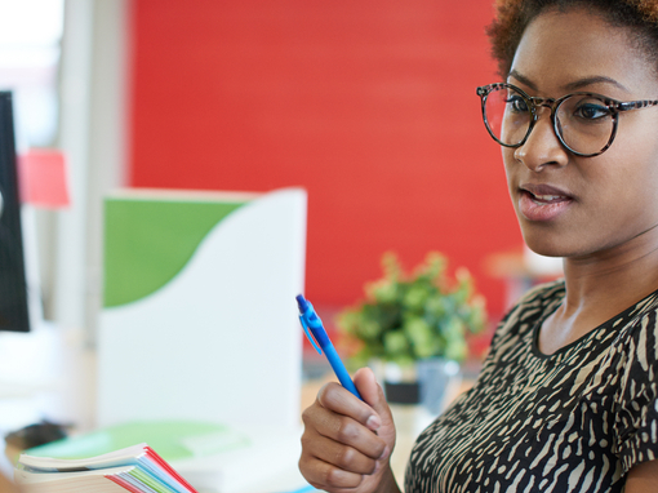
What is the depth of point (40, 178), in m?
2.215
